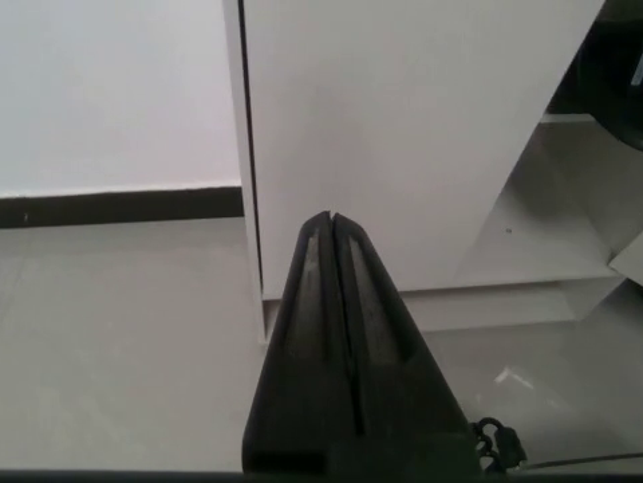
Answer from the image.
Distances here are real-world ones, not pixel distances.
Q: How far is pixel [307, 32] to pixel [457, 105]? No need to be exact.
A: 0.12 m.
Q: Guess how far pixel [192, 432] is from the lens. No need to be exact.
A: 0.49 m.
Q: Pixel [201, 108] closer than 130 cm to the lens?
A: Yes.
